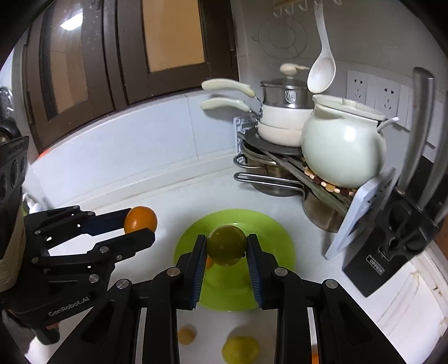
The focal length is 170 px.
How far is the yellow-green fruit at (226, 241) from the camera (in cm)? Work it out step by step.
True span ≈ 2.8 cm
Endpoints: (226, 224), (226, 266)
Span in the image = 266 − 224 = 42 px
Distance = focal length × true span / span in the image = 170 × 2.8 / 42 = 11.3 cm
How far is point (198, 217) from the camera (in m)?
0.398
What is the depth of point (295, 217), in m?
0.368
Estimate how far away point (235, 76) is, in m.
0.467
